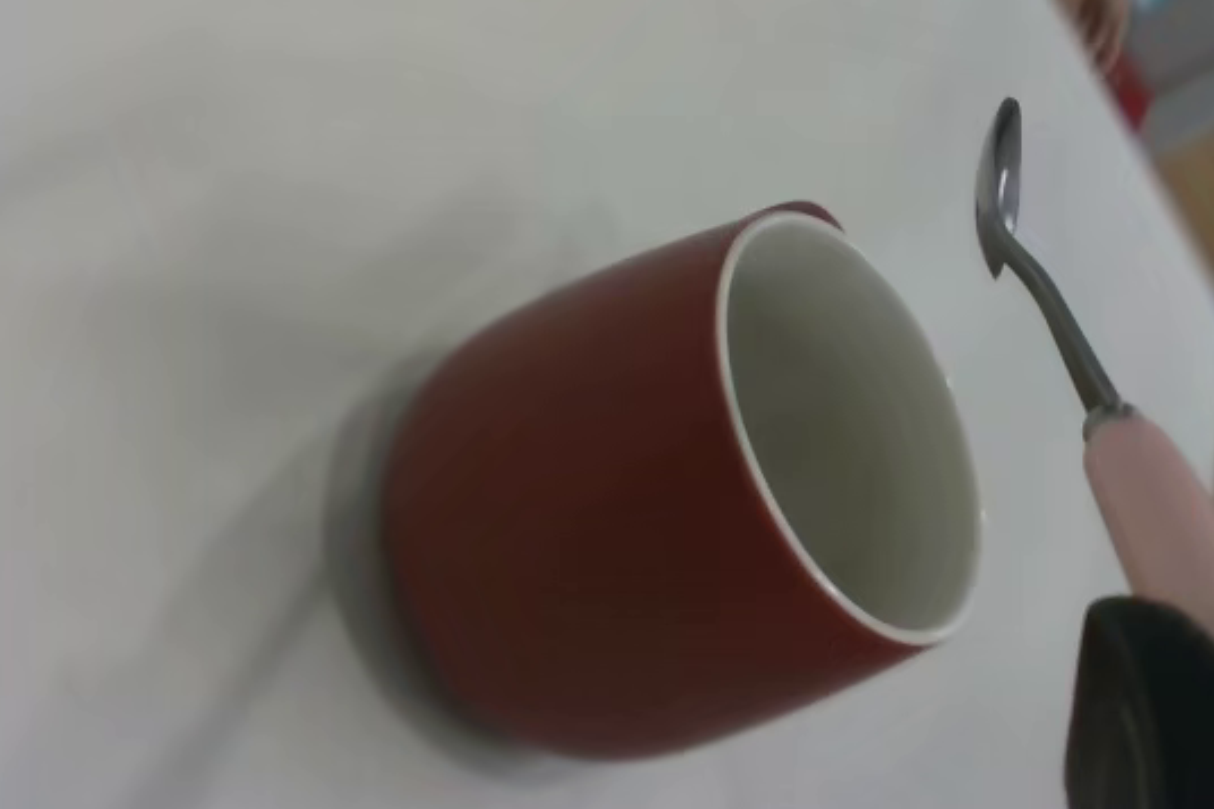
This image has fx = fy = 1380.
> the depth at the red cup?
217 millimeters
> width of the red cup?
113 millimeters
